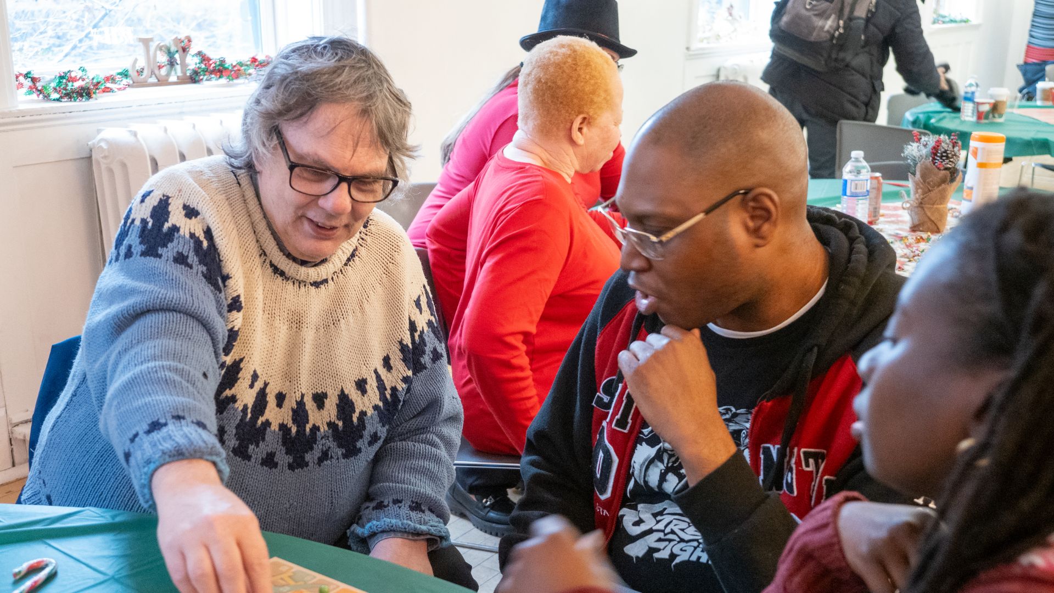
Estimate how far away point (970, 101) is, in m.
4.695
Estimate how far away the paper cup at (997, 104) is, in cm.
465.2
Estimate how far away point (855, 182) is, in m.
2.906
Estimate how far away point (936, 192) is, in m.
2.832
